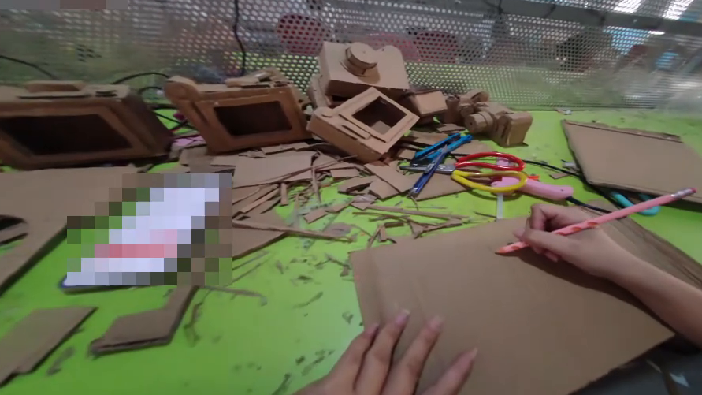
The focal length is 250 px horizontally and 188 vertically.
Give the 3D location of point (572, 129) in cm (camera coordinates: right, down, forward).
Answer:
(51.8, -21.7, 46.0)

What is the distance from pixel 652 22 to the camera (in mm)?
342

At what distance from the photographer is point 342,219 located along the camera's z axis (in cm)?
32.2

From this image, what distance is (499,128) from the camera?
408 millimetres

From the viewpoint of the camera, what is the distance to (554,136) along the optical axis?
440 mm

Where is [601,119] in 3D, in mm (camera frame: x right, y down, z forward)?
(674, -285, 503)

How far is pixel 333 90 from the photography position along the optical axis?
0.443 m

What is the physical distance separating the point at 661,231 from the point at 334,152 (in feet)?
1.733

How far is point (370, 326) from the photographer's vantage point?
0.203 metres

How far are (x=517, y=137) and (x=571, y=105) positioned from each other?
45.4 cm

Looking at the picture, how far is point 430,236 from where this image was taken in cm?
27.8

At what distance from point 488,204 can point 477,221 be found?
0.146ft

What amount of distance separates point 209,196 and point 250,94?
0.178 m

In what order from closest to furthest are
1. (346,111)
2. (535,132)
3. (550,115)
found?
(346,111) → (535,132) → (550,115)

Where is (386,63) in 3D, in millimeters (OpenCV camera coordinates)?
(61, -316, 431)

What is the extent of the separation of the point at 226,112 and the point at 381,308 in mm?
422

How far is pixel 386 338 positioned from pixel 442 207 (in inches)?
7.55

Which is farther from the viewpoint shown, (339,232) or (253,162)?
(253,162)

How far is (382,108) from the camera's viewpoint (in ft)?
1.379

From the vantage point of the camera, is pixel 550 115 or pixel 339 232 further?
pixel 550 115

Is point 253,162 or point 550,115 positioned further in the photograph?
point 550,115

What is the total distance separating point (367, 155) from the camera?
0.376 m

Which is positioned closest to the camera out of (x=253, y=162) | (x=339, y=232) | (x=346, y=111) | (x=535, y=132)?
(x=339, y=232)
